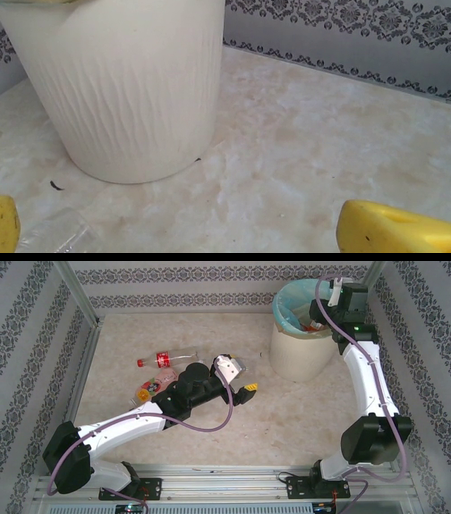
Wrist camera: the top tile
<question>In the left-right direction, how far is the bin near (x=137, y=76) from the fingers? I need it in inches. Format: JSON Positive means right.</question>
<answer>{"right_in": -1.4}</answer>
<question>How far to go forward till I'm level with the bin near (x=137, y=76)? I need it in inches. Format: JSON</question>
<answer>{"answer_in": 8.7}</answer>
